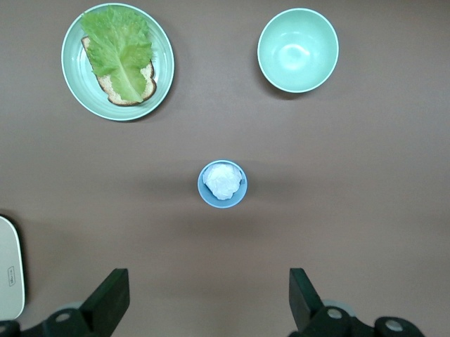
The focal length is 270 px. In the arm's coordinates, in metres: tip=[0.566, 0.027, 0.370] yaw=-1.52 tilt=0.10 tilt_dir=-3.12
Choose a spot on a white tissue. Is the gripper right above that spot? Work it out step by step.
White tissue: pixel (222, 178)
Where the gripper would land: (222, 171)
Error right in the picture: about 0.001 m
Error up in the picture: about -0.013 m
Picture right, in the arm's axes = (cos(yaw), sin(yaw)) = (cos(-1.52), sin(-1.52)) = (0.051, -0.999)
Picture up, in the arm's axes = (-sin(yaw), cos(yaw)) = (0.999, 0.051)
Move = error right * picture right + error up * picture up = 0.001 * (0.051, -0.999) + (-0.013) * (0.999, 0.051) = (-0.013, -0.002) m
Target = tip + move = (0.566, 0.027) + (-0.013, -0.002) = (0.553, 0.025) m
Distance to move = sqrt((-0.013)^2 + (-0.002)^2) = 0.013 m
Lined up (within 0.02 m)? 0.013 < 0.02, so yes
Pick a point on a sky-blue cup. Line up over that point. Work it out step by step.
Sky-blue cup: pixel (205, 192)
Where the gripper would land: (222, 171)
Error right in the picture: about -0.030 m
Error up in the picture: about -0.039 m
Picture right, in the arm's axes = (cos(yaw), sin(yaw)) = (cos(-1.52), sin(-1.52)) = (0.051, -0.999)
Picture up, in the arm's axes = (-sin(yaw), cos(yaw)) = (0.999, 0.051)
Move = error right * picture right + error up * picture up = -0.030 * (0.051, -0.999) + (-0.039) * (0.999, 0.051) = (-0.040, 0.028) m
Target = tip + move = (0.566, 0.027) + (-0.040, 0.028) = (0.526, 0.055) m
Distance to move = sqrt((-0.040)^2 + 0.028^2) = 0.049 m
Lined up already (within 0.02 m)? 0.049 >= 0.02, so no
